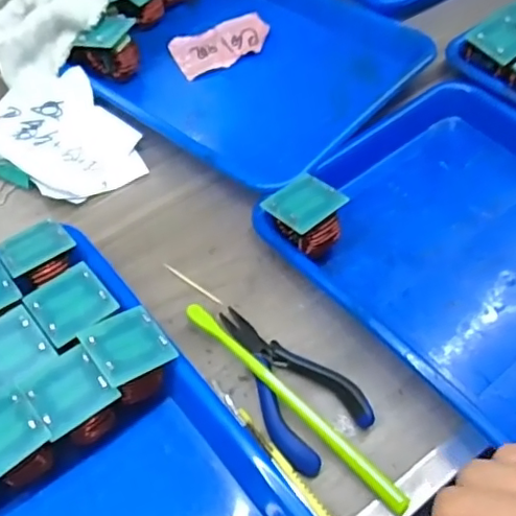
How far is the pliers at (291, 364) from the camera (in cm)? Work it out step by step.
Edges: (227, 307), (314, 476)
Physical size across the line of sight: about 12.8 cm
Apparent size = sqrt((314 - 227)^2 + (476 - 307)^2) = 190 px
Focal length: about 590 px
Distance from the camera = focal length * physical size / apparent size = 590 * 12.8 / 190 = 39.7 cm
